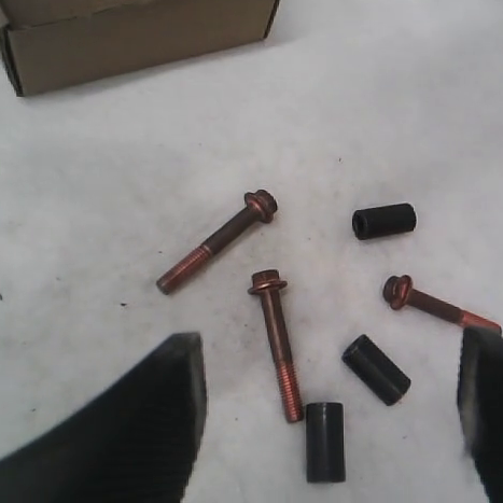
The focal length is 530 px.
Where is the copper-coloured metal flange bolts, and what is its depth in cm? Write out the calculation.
Position in the image: (275, 343)
Opposite edges: (266, 271), (282, 404)
Span in the image = sqrt((282 - 266)^2 + (404 - 271)^2) = 134 px
Actual span: about 6.5 cm
Depth = focal length * actual span / span in the image = 530 * 6.5 / 134 = 25.7 cm
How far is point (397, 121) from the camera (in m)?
0.354
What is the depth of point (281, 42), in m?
0.347
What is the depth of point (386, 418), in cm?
27.2
